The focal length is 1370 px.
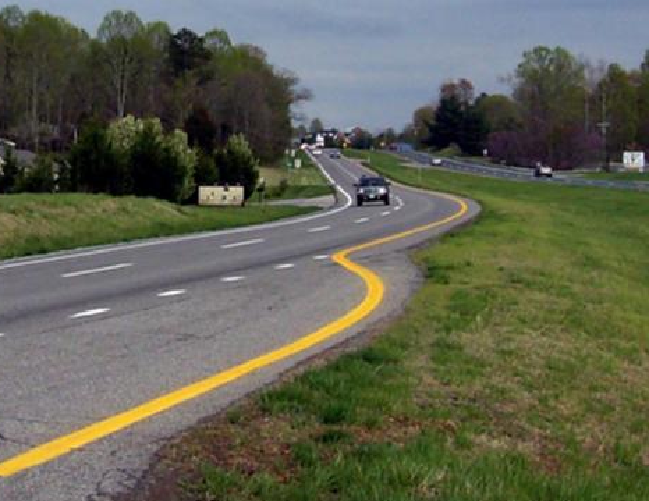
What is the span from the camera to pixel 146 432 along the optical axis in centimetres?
921

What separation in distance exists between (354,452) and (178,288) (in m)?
12.2

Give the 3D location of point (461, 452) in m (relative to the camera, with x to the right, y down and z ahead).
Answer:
(0.89, 1.32, 8.97)

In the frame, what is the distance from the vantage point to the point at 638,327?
1753 cm

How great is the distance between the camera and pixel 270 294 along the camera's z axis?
19.4 metres

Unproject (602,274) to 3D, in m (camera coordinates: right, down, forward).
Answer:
(4.89, 0.43, 24.27)

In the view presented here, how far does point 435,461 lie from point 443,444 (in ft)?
2.37

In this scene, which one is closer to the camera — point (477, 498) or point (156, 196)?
point (477, 498)

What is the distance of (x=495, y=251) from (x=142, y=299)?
9.88 m

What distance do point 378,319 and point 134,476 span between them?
8.31 m

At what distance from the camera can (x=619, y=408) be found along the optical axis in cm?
1235

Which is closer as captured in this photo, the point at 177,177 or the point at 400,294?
the point at 400,294

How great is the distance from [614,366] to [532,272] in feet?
26.9

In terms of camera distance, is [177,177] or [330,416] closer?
[330,416]

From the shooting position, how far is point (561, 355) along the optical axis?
1408 cm

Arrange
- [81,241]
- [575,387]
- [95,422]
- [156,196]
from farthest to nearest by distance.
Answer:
[156,196] > [81,241] > [575,387] > [95,422]

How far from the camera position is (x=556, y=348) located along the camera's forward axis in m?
14.4

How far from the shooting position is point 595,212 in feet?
179

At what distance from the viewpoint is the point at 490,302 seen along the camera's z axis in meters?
17.4

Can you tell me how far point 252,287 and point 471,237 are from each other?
11.6 metres

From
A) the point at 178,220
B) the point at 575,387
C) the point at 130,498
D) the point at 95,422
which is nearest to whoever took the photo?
the point at 130,498

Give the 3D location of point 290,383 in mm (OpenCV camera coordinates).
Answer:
(-273, 1062, 10943)

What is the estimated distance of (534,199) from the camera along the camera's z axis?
67.2 m
